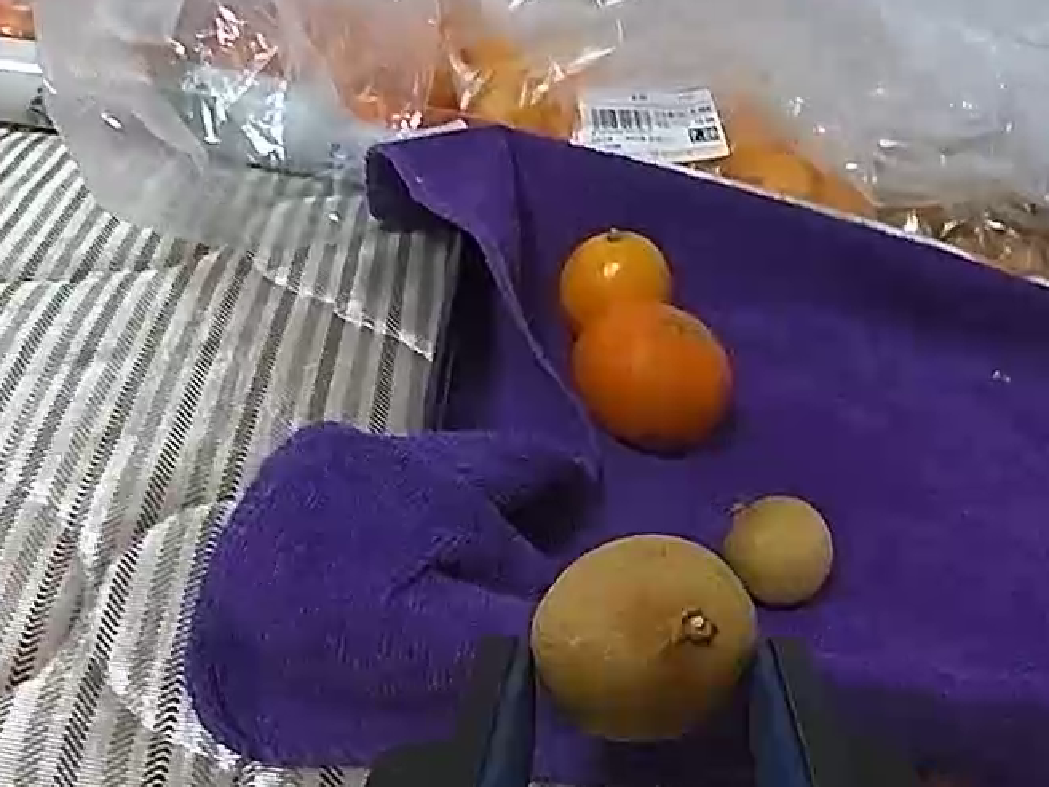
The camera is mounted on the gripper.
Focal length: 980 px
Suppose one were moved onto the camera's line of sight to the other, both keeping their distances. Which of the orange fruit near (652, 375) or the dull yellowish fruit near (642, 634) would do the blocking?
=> the dull yellowish fruit
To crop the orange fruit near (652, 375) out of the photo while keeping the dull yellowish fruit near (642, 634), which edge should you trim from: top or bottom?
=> top
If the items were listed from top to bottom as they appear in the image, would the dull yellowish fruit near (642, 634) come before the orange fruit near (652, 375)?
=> no
